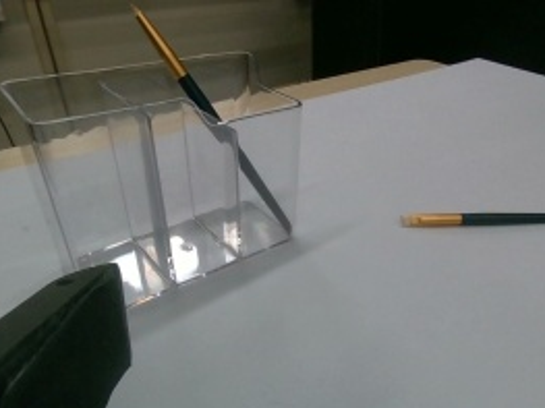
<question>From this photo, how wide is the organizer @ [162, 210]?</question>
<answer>roughly 4.9 inches</answer>
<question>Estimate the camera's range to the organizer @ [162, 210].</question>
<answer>roughly 8.3 inches</answer>
